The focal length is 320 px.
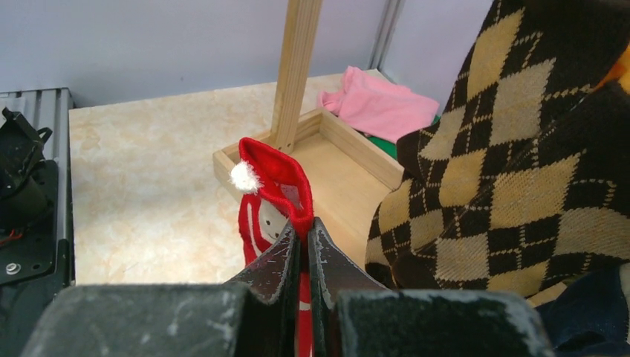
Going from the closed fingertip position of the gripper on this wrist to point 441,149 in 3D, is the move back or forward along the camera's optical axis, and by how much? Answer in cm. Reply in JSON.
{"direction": "forward", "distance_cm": 6.0}

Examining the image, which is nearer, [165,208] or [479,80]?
[479,80]

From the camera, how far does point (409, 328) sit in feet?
0.101

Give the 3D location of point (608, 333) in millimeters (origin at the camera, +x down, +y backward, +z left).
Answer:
(69, -144, -132)

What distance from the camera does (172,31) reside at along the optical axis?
2.052 ft

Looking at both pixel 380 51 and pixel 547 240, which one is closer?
pixel 547 240

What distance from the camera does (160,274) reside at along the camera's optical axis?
1.322 ft

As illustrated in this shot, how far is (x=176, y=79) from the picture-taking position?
2.287ft

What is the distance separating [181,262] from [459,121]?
1.225 feet

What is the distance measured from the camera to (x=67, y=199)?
456 millimetres

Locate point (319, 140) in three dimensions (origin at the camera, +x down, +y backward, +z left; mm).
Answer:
(-78, -620, -9)

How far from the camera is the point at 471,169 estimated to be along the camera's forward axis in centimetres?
18.7

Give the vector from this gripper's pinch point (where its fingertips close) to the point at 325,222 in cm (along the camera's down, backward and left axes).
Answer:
(4.3, -34.3, -2.0)

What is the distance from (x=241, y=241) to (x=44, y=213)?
25.7cm

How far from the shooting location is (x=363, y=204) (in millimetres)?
529

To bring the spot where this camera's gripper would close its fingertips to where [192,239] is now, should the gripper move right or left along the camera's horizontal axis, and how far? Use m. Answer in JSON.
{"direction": "left", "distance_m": 0.166}

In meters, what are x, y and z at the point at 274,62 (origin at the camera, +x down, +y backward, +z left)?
(-0.284, -0.769, 0.098)

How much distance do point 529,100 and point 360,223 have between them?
1.225ft

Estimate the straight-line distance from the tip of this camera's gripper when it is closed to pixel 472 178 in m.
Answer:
0.105

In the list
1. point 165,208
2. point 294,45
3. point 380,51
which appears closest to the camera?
point 294,45

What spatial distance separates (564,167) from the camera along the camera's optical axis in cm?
13.8

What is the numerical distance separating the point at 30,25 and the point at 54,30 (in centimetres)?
3.0

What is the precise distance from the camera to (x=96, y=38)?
578 mm

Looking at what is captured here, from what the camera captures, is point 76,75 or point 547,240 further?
point 76,75

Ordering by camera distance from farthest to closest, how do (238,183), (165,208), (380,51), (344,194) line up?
(380,51) > (344,194) > (165,208) > (238,183)

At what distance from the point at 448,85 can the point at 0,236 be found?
80.6 cm

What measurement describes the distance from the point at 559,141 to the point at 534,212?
4.0cm
